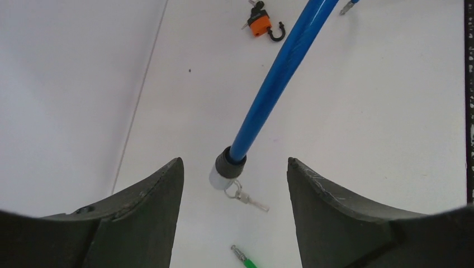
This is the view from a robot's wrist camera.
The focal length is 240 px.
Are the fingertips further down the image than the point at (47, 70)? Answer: Yes.
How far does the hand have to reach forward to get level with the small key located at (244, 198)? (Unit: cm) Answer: The along-axis distance from the fingertips to the small key located at (244, 198) works out to 10.6 centimeters.
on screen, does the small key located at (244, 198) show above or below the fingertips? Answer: The small key located at (244, 198) appears below the fingertips in the photo.
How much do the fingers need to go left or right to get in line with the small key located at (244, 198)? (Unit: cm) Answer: In the left-right direction, the small key located at (244, 198) is displaced from the claw by 1.3 centimeters to the right.
